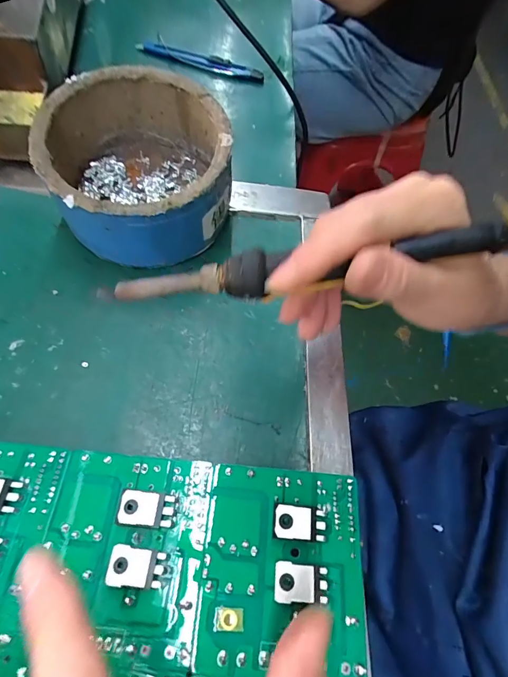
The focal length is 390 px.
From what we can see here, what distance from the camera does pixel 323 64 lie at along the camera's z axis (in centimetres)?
77.9

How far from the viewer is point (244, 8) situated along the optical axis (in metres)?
0.463

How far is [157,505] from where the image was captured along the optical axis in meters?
0.184

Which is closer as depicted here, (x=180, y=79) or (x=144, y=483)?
(x=144, y=483)

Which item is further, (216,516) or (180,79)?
(180,79)

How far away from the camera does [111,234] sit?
0.243 m

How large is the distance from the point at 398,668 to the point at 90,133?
44.2 centimetres

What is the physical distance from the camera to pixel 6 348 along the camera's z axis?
0.794ft

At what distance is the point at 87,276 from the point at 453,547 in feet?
1.037

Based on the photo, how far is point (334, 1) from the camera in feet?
1.822

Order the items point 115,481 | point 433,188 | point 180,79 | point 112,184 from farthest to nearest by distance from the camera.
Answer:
point 112,184 → point 180,79 → point 115,481 → point 433,188

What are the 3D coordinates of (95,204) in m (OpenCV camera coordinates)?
(-0.091, -0.077, 0.224)

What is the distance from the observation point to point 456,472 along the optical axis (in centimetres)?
30.1

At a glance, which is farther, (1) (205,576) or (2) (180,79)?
(2) (180,79)

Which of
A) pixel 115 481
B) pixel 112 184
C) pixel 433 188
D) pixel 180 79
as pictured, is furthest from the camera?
pixel 112 184

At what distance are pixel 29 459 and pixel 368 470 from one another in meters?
0.285

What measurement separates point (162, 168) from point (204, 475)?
0.236 m

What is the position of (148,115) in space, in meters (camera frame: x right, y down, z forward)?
(-0.080, -0.169, 0.296)

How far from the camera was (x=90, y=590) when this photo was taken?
0.552ft

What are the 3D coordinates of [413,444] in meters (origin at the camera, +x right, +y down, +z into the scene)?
(0.139, 0.092, 0.341)

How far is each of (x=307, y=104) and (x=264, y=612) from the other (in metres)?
0.878

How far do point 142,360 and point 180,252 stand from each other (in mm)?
81

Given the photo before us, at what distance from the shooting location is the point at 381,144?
909 millimetres
